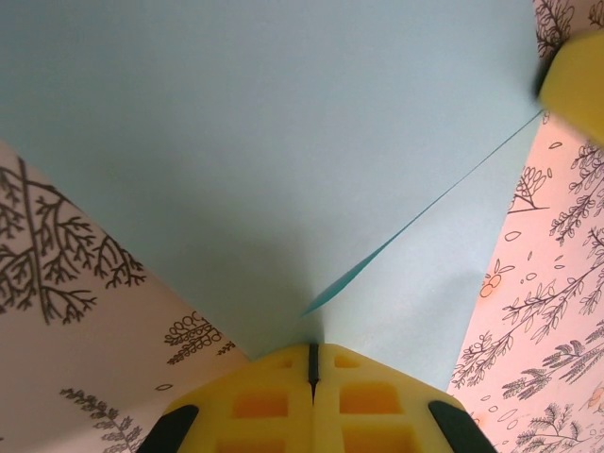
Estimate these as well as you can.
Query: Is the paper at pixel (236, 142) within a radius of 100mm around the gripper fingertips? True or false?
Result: true
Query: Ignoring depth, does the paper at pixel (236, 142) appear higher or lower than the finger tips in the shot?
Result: higher
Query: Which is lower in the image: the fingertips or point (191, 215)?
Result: the fingertips
